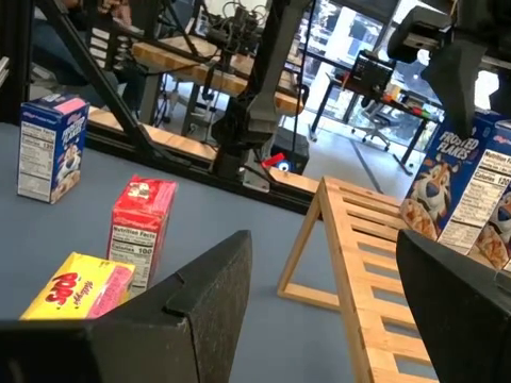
### To place the yellow cereal box seen at column 83, row 293 at the blue cereal box seen at column 54, row 113, would a person move it down or up in the picture? Answer in JSON.
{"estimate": "up"}

### Please indicate whether the gripper jaws are to the right or left of the blue cereal box seen at column 54, row 113 in the image. Answer in JSON.
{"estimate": "right"}

### To line up with the yellow cereal box seen at column 83, row 293, should the gripper sidestep left or right? Answer in JSON.
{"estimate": "left"}

### Does the blue cereal box seen at column 54, row 113 lie farther from the camera than the yellow cereal box seen at column 83, row 293, or closer to it? Answer in JSON.
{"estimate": "farther"}

